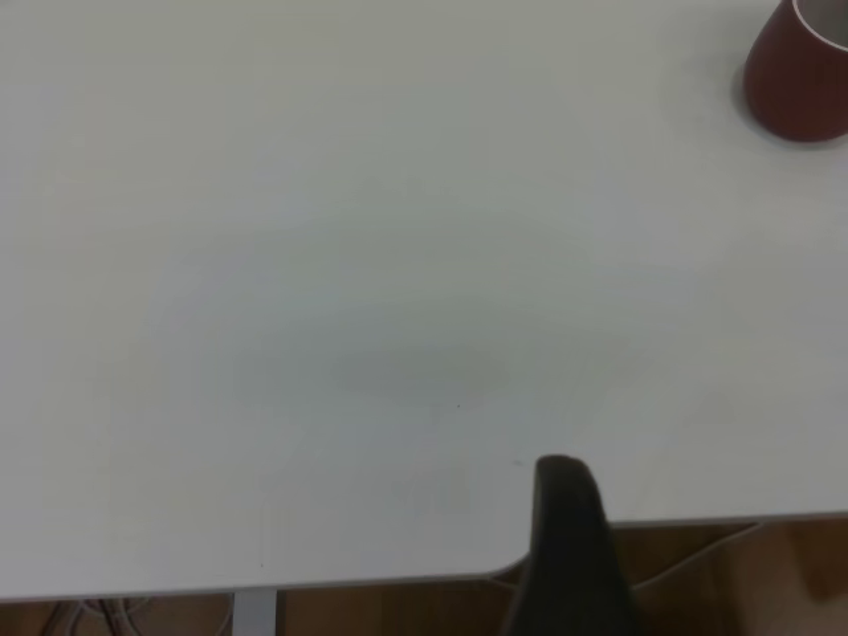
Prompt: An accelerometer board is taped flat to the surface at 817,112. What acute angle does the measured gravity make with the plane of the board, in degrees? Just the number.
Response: 9

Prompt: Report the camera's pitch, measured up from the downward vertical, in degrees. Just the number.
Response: 25

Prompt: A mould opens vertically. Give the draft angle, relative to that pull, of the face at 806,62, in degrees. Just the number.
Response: 6

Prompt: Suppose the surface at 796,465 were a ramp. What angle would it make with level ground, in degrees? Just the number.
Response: 0

